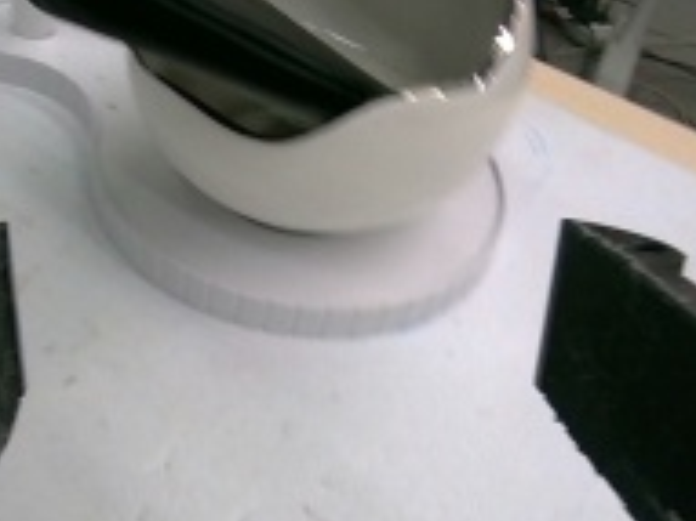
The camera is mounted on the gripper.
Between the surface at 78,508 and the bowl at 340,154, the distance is 0.126 meters.
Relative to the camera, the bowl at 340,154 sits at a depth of 0.234 meters.
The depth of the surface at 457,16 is 0.291 meters.
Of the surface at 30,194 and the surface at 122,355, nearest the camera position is the surface at 122,355.
